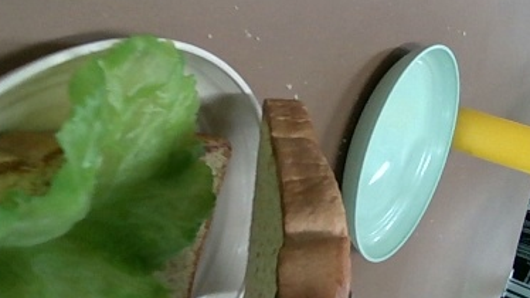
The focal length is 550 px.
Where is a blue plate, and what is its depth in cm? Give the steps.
Pixel: (406, 127)
Endpoints: (363, 255), (433, 45)
Apparent size = √((433 - 363)² + (255 - 45)²) = 221 px
Real size ≈ 19.3 cm
Distance from the camera = focal length · real size / apparent size = 550 · 19.3 / 221 = 48.0 cm
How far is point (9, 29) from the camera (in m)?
0.189
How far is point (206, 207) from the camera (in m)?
0.237
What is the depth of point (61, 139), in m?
0.172
